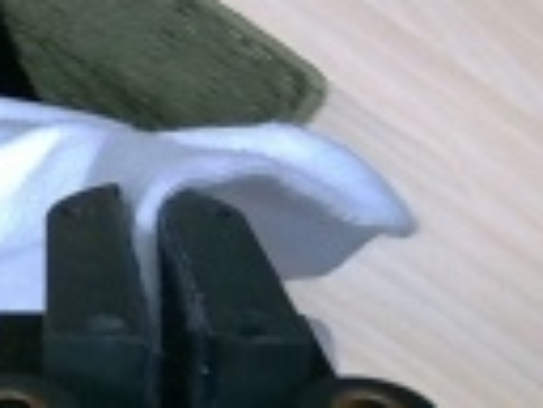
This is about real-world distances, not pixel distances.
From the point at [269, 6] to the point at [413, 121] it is 9 centimetres.
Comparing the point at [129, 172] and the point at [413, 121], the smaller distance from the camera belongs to the point at [129, 172].
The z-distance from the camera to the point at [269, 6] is 46 centimetres.
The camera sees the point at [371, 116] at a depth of 47 centimetres.
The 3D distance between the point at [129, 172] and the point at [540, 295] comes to 37 centimetres.
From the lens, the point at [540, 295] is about 47 centimetres away.
